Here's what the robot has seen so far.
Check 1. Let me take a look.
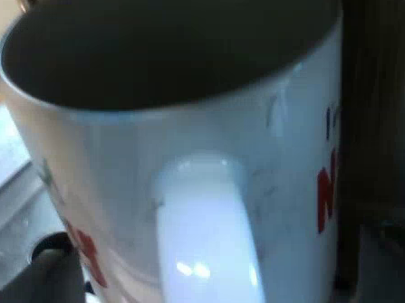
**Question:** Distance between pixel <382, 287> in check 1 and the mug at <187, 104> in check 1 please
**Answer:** 4.9 centimeters

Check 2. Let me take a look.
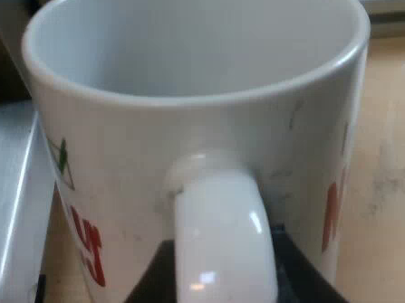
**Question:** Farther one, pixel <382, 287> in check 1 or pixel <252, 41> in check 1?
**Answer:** pixel <252, 41> in check 1

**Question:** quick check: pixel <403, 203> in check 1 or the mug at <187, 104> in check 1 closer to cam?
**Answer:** the mug at <187, 104> in check 1

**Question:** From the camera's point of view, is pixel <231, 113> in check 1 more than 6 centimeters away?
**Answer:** yes

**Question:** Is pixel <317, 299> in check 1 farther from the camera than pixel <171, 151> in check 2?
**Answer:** yes

